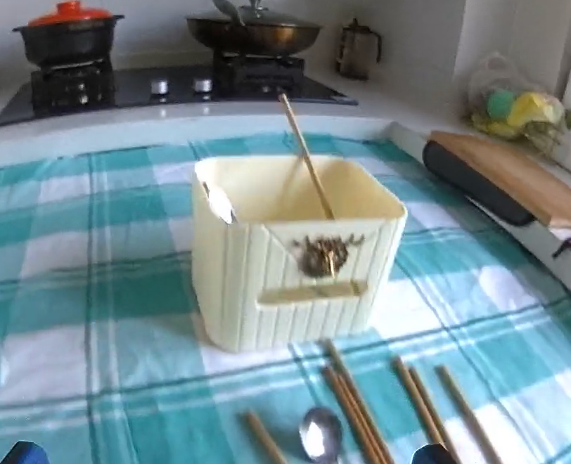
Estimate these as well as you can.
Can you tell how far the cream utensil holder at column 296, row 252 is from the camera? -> 0.314 m
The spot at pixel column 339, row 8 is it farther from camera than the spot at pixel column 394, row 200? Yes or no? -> Yes
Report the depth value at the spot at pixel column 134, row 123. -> 0.685 m
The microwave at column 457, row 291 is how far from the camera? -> I don't see a microwave.
